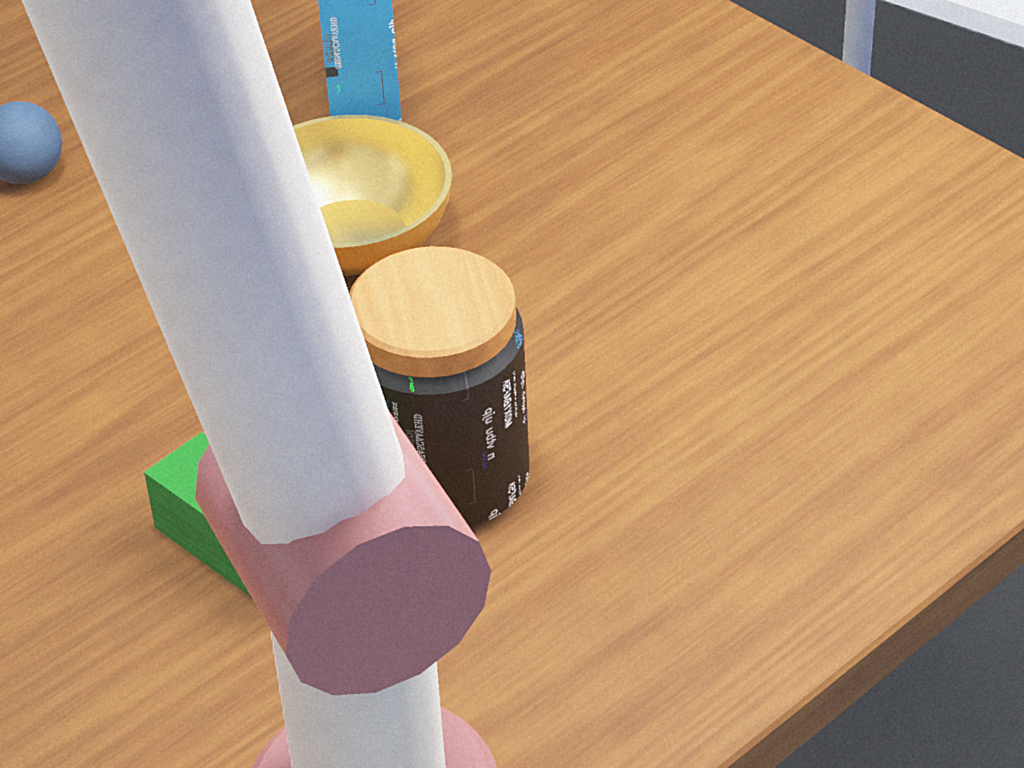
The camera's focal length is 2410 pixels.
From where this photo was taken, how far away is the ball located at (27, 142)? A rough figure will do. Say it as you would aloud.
One thousand two hundred thirty-one millimetres.

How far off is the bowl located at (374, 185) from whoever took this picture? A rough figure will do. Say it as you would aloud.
One thousand two hundred thirty-four millimetres.

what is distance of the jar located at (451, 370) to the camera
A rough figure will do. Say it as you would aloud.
Nine hundred ninety-nine millimetres.

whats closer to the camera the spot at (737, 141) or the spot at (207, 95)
The spot at (207, 95).

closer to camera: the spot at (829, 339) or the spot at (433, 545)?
The spot at (433, 545).

